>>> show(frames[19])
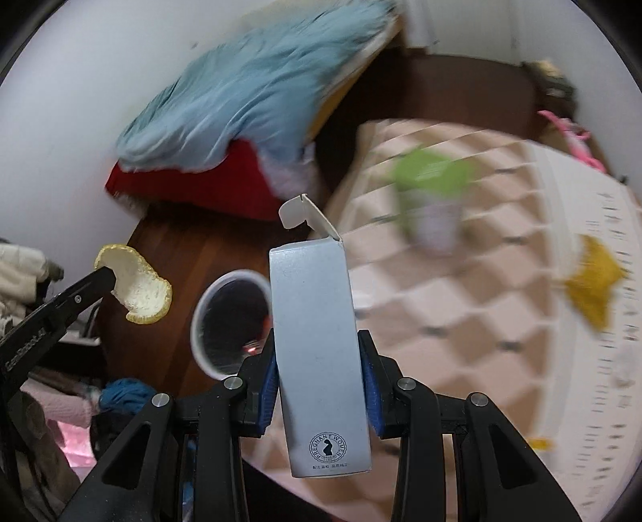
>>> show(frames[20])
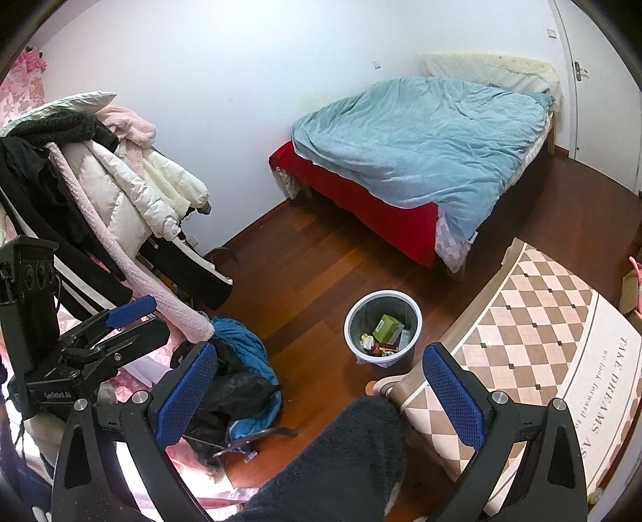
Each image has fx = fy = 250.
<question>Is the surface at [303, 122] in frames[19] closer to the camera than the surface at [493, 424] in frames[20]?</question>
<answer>no</answer>
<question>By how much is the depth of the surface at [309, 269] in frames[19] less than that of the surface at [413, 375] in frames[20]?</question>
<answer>350 mm</answer>
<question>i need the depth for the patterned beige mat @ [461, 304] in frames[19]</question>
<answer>212 mm</answer>
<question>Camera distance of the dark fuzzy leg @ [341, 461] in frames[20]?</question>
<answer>336 mm</answer>
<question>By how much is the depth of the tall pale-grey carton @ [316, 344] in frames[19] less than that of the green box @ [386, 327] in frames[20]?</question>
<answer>726 mm</answer>
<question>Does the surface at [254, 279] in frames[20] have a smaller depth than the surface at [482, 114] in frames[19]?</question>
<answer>no</answer>
